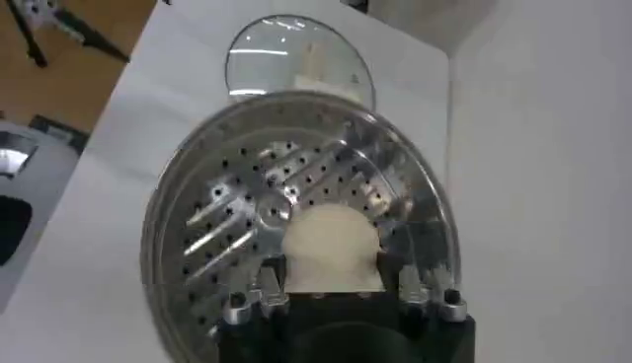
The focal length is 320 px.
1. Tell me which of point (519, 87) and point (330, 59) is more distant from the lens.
Point (330, 59).
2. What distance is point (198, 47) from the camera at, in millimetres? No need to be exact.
542 millimetres.
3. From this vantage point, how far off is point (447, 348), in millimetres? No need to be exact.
112 millimetres.
